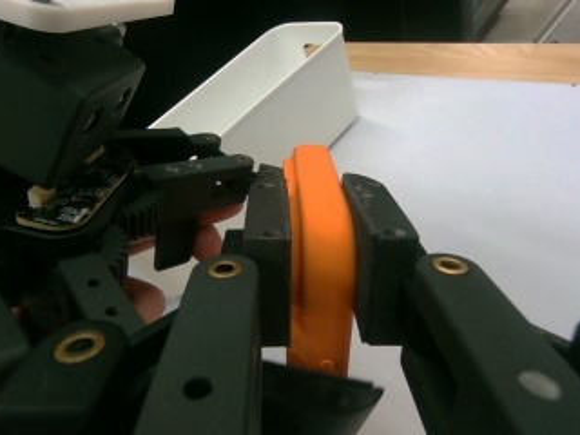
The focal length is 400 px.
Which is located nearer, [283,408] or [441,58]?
[283,408]

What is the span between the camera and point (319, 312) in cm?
8.8

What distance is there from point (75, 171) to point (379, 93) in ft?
1.208

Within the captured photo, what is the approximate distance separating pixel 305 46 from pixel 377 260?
37.5 centimetres

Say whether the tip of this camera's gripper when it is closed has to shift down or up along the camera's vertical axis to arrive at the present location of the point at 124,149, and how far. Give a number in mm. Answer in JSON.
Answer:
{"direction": "up", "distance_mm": 33}

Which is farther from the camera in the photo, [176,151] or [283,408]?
[176,151]

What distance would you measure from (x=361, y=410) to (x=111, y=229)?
0.298 feet

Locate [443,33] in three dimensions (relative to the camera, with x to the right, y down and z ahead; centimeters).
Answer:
(57.3, -68.8, 147.1)

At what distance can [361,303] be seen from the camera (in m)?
0.084

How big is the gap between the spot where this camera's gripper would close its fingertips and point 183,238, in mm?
78

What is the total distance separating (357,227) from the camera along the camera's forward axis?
86 mm

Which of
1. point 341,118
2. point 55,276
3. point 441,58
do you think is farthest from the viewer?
point 441,58

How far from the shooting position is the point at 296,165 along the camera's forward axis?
11.0 centimetres

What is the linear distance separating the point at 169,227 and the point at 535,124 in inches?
12.09

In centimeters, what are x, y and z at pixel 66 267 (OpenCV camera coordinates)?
(-6.0, 1.3, 10.4)

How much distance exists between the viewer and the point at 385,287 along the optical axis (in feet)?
0.260

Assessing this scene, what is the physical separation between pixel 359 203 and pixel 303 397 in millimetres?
44

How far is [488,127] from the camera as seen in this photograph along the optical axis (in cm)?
33.9

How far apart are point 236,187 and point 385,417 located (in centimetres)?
15.2

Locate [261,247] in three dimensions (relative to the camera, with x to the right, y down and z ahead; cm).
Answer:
(-0.5, 0.6, 7.5)

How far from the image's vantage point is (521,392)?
4.6 centimetres

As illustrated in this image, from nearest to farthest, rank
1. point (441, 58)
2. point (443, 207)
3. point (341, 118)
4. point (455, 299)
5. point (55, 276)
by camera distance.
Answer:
point (455, 299) → point (55, 276) → point (443, 207) → point (341, 118) → point (441, 58)

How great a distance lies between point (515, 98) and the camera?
351mm

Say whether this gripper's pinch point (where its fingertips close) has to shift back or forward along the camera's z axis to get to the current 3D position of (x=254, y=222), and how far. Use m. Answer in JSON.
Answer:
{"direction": "back", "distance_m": 0.031}

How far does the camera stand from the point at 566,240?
24.7cm

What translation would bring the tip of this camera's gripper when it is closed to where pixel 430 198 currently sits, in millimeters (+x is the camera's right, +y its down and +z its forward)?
(102, -21, 196)

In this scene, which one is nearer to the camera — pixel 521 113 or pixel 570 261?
pixel 570 261
